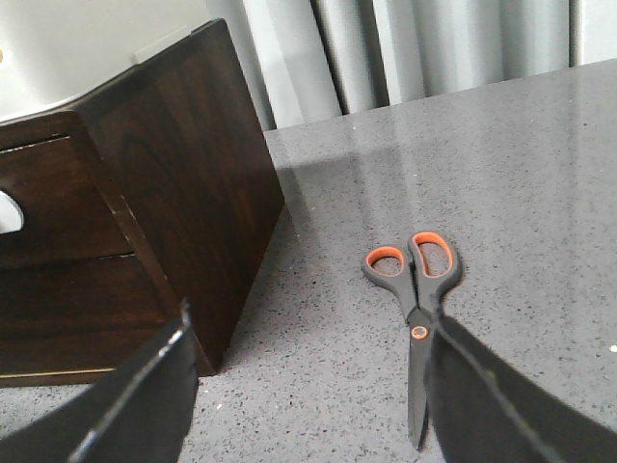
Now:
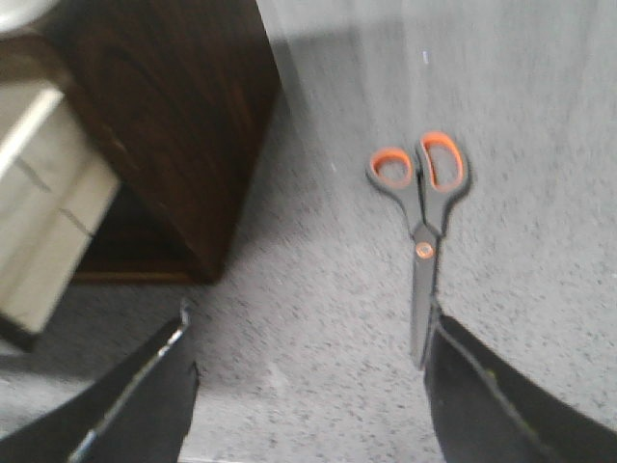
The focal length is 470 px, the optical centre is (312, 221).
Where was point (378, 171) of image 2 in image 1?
[373, 266]
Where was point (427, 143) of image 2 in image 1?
[419, 241]
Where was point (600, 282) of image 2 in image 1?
[598, 355]
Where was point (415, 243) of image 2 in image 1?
[411, 327]
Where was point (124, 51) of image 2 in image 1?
[144, 144]
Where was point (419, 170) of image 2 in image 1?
[412, 263]
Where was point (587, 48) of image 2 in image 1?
[560, 161]
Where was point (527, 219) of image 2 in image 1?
[520, 302]
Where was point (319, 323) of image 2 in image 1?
[314, 410]
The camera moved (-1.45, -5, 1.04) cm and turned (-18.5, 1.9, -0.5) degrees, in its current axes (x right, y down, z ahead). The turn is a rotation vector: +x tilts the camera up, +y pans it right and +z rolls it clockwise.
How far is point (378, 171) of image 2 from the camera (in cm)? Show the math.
Same point in image 1: (373, 266)
Lens distortion: small
Corrected for the turn = (373, 266) rotated by (18.5, -1.9, 0.5) degrees = (358, 113)
Parallax in y = 113 − 171 = -58 px
Pixels from centre = 113 − 221 = -108 px
Depth = (focal length × move down − pixels from centre × move ahead) / parallax = (470 × (-5) − (-108) × 1.04) / (-58) = (-2350 − (-112.32)) / (-58) = -2237.68 / (-58) = 38.6 cm
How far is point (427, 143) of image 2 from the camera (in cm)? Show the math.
Same point in image 1: (419, 241)
Lens distortion: small
Corrected for the turn = (419, 241) rotated by (18.5, -1.9, 0.5) degrees = (407, 87)
Parallax in y = 87 − 143 = -56 px
Pixels from centre = 87 − 221 = -134 px
Depth = (focal length × move down − pixels from centre × move ahead) / parallax = (470 × (-5) − (-134) × 1.04) / (-56) = (-2350 − (-139.36)) / (-56) = -2210.64 / (-56) = 39.5 cm
